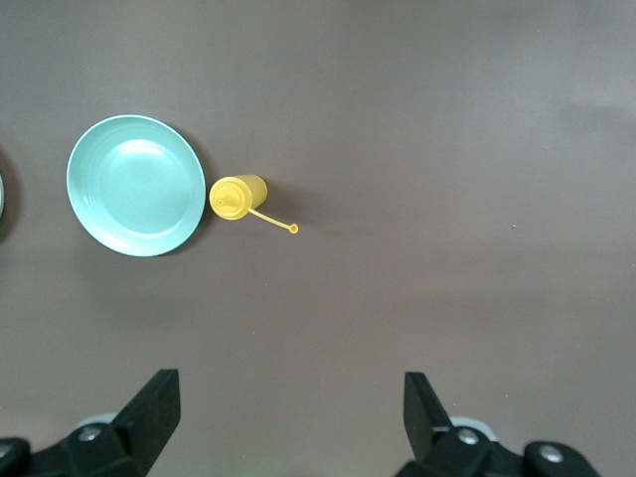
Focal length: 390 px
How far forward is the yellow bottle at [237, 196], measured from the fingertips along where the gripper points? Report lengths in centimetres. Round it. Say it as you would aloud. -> Twenty-six centimetres.
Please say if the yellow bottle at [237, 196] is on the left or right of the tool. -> Left.
